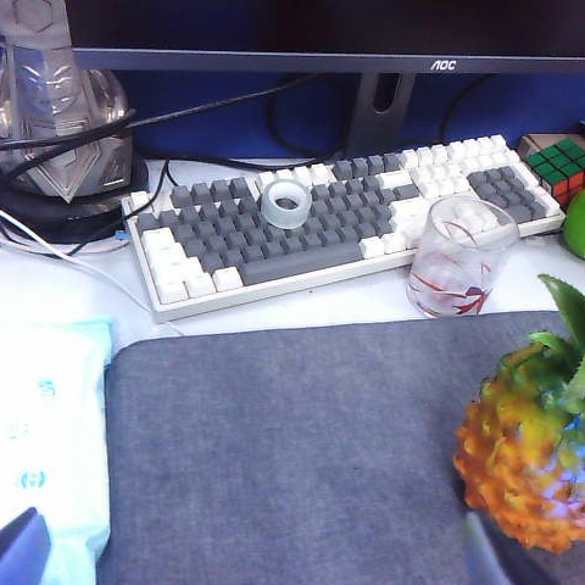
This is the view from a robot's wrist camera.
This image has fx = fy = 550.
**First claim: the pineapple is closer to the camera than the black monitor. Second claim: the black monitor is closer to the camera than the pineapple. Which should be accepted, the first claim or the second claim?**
The first claim.

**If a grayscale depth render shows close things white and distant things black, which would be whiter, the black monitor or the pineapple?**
The pineapple.

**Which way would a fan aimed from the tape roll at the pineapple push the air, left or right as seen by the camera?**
Right.

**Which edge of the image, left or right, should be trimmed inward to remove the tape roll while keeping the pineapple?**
Left.

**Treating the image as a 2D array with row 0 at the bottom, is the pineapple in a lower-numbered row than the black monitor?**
Yes.

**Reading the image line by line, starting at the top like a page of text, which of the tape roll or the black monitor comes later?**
The tape roll.

